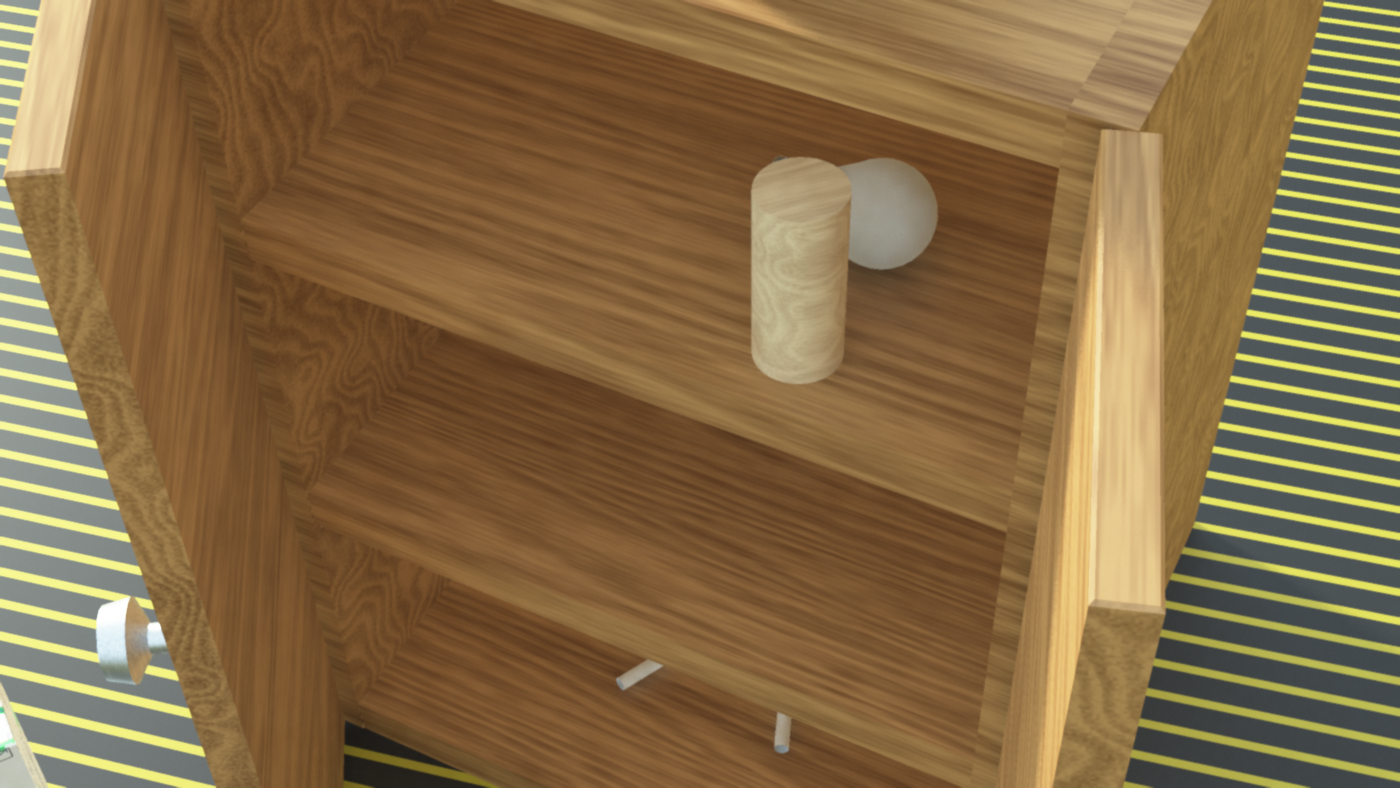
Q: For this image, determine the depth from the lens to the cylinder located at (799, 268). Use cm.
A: 56.5
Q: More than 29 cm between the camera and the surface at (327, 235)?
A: Yep.
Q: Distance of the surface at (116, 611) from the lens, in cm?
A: 62.4
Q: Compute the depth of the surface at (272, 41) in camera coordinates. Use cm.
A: 63.8
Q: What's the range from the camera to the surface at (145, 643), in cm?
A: 62.7
